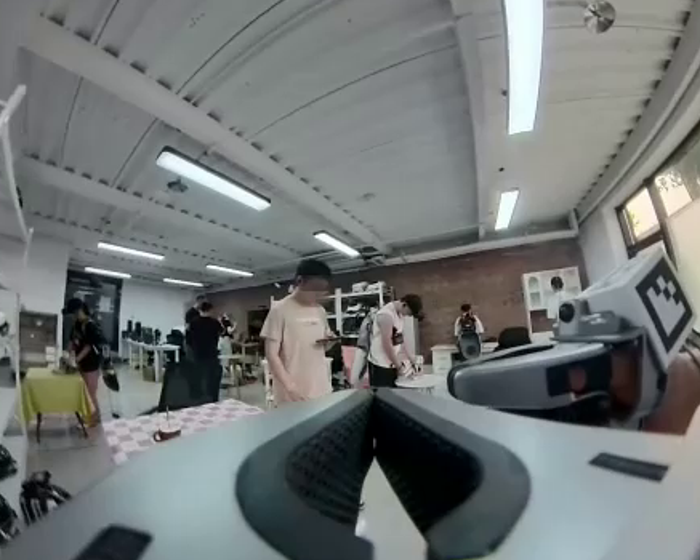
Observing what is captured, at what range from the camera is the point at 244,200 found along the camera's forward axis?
2365 mm

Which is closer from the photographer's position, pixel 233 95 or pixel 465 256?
pixel 233 95

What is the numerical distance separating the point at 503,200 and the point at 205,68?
3.120 metres

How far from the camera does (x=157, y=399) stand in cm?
327.3

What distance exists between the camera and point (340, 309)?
5159mm

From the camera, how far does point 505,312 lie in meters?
4.010

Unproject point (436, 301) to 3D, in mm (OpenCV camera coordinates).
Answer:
(1706, 436, 4599)

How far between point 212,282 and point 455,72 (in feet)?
20.460

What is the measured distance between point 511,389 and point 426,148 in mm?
2551

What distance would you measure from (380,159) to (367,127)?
497 millimetres

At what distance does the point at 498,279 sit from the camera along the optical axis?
4141 mm

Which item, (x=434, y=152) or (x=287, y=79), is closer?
(x=287, y=79)

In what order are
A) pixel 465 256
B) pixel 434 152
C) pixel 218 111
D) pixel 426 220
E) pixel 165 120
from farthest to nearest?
pixel 465 256 > pixel 426 220 > pixel 434 152 > pixel 218 111 > pixel 165 120

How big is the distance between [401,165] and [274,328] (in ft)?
6.979

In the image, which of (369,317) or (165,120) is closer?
(165,120)

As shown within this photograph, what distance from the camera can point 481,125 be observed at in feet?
5.084

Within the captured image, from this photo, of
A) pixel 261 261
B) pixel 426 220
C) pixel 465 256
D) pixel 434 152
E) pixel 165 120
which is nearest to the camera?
pixel 165 120

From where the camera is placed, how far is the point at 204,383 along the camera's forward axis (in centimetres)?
160.7

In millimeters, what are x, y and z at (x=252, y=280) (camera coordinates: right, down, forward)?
(-2413, 28, 5786)

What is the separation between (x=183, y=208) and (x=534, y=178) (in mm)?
4913

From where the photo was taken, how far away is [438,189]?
9.629 feet

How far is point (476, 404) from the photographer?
13.6 centimetres

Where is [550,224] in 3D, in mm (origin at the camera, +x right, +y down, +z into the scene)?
(3799, -1037, 3698)
